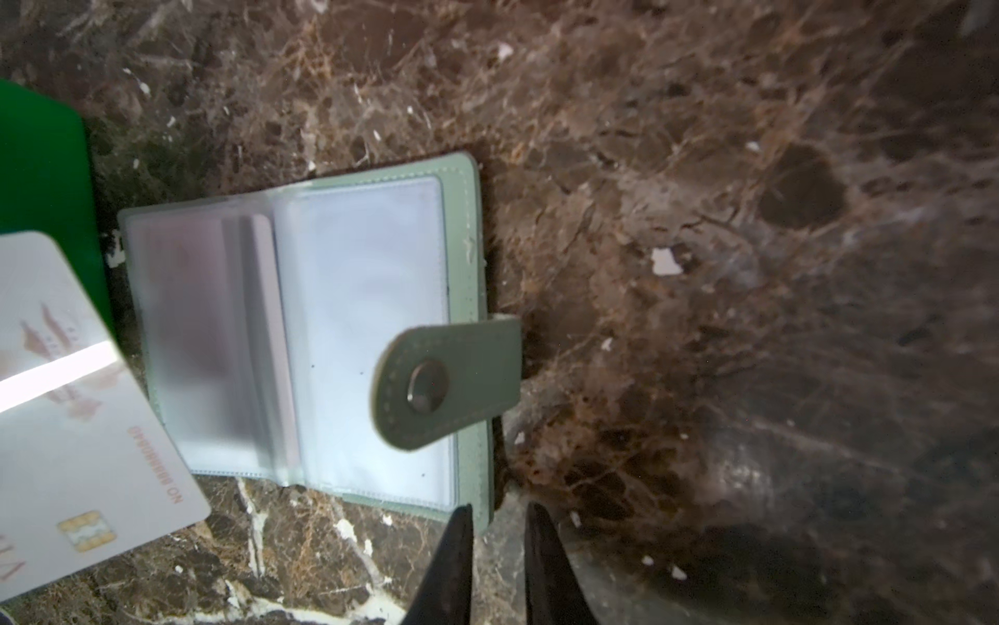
Q1. If the gripper sweeps from the far left of the camera view to the far right, does it pass the white credit card near 99,489 after or before passing its current position?
A1. before

Q2. Which side of the pale green card holder near 216,274 do I nudge, left or right, so it ends up farther from the middle of the image?
A2. right

